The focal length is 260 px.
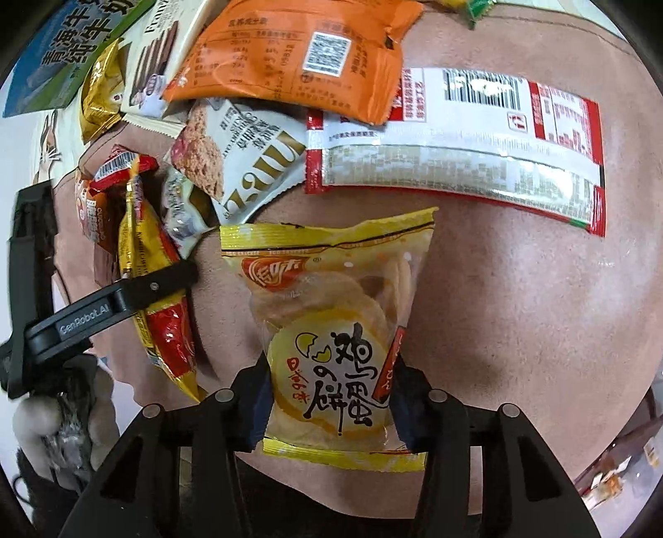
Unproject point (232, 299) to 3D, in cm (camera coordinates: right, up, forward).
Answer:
(-5.7, -1.0, 14.3)

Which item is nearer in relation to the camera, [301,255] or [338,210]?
[301,255]

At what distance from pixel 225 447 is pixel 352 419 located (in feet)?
0.159

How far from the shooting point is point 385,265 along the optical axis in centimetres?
7.7

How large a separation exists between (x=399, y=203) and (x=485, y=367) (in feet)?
0.277

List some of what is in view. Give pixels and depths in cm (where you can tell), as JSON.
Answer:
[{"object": "gold packet", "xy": [100, 91]}, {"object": "long red-and-white pack", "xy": [456, 145]}, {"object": "chocolate-stick box", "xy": [162, 54]}, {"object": "yellow egg-cracker bag", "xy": [332, 331], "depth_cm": 8.0}, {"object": "orange pack", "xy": [298, 54]}, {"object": "white oat-bar pack", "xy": [245, 157]}]

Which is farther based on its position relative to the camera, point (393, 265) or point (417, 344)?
point (417, 344)

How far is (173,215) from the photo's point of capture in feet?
0.438

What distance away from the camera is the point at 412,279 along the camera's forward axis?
7.8 centimetres

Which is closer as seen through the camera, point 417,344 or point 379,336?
point 379,336

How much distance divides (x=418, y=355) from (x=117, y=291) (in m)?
0.158

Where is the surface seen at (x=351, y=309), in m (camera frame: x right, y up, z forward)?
(0.006, -0.009, 0.079)

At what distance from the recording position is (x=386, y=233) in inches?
2.97

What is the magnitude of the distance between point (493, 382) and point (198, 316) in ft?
0.592

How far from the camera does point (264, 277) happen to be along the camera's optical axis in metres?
0.082

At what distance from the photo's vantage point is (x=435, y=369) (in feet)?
0.354

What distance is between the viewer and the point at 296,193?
0.114 meters

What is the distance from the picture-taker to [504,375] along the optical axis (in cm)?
9.6
